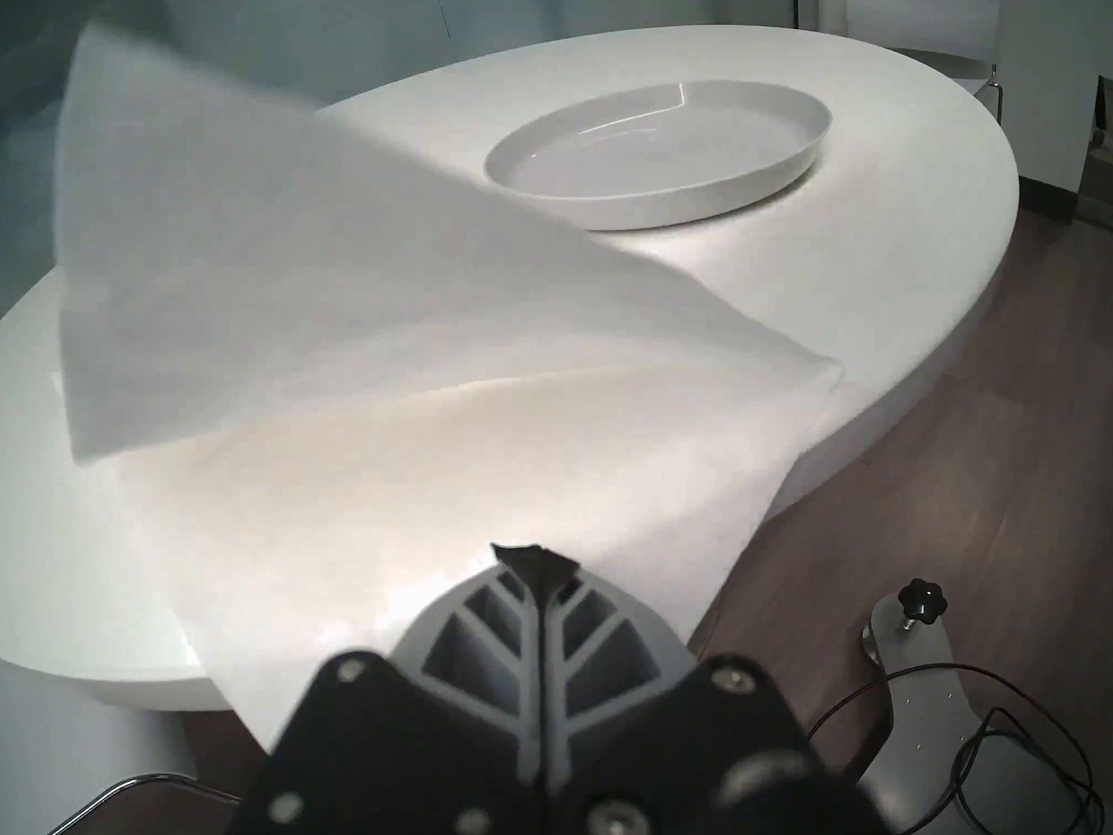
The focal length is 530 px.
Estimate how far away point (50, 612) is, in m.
0.150
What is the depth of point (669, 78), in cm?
42.9
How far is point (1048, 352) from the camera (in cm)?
104.3
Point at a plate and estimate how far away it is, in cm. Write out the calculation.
Location: (657, 153)
Edge pixels: (496, 183), (829, 128)
Span in pixels = sqrt((829 - 496)**2 + (183 - 128)**2) = 338 px
True span ~ 17.9 cm
Distance from the camera = focal length * true span / span in pixels = 530 * 17.9 / 338 = 28.1 cm
